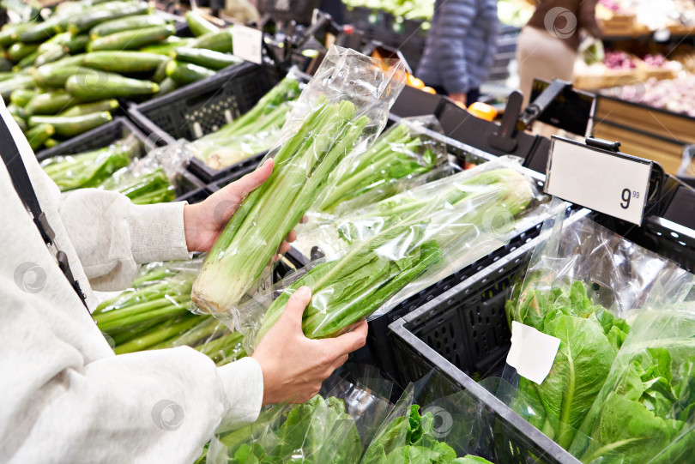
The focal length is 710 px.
Q: Report the depth value at the transparent plastic bag located at x=299, y=172. Answer in a sentence.
A: The distance from the camera to the transparent plastic bag located at x=299, y=172 is 32.5 inches.
Q: Straight-line distance, the black plastic crate located at x=110, y=138 to the price tag holder located at x=599, y=179? Answer in a sentence.
A: distance from the black plastic crate located at x=110, y=138 to the price tag holder located at x=599, y=179 is roughly 41.1 inches
Q: Is the distance from the camera to the black plastic crate located at x=110, y=138 smaller than the distance from the camera to the packaged produce on shelf located at x=395, y=257?
A: No
Q: Is the spot at pixel x=576, y=361 nearer to the point the photo was taken from than the spot at pixel x=141, y=338?
A: Yes
